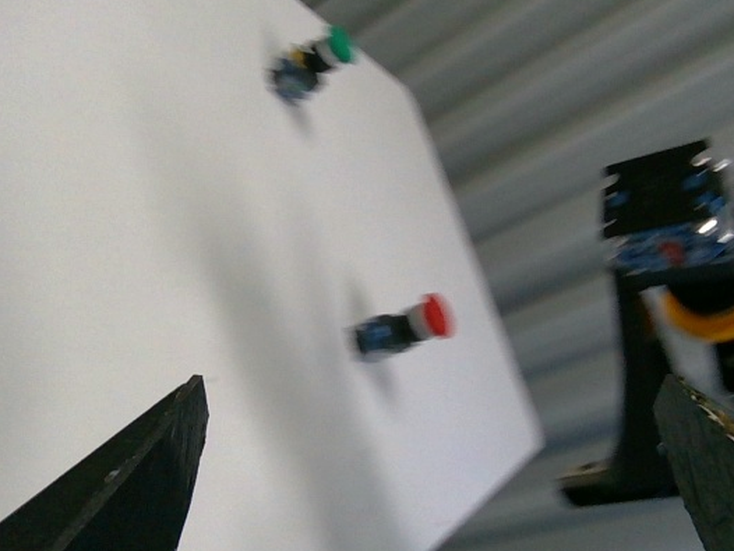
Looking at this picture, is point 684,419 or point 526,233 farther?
point 526,233

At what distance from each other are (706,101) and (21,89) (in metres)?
0.901

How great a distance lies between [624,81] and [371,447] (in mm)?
750

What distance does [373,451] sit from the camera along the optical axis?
41.6cm

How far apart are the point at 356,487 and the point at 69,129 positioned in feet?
0.943

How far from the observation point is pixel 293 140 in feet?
1.670

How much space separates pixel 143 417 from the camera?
8.7cm

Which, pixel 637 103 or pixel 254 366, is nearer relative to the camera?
pixel 254 366

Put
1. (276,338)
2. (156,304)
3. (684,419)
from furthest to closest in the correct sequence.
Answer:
(276,338) → (156,304) → (684,419)

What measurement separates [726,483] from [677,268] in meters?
0.139

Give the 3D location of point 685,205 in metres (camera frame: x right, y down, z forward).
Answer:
(0.112, -0.024, 0.193)

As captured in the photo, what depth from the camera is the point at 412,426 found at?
471 millimetres

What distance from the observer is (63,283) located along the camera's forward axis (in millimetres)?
270

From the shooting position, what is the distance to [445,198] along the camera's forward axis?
87.6 cm

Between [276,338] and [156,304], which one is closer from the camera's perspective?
[156,304]

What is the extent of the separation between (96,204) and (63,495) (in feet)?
0.881

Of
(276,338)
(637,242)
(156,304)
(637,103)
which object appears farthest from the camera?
(637,103)

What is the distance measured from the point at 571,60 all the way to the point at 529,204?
23.9 centimetres

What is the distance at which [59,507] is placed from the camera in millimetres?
68

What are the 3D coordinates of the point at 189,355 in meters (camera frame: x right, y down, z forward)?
(-0.099, 0.044, 0.310)

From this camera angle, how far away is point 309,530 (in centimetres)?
33.2

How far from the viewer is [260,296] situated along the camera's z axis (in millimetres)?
381

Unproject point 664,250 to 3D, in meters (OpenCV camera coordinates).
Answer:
(0.107, -0.009, 0.198)
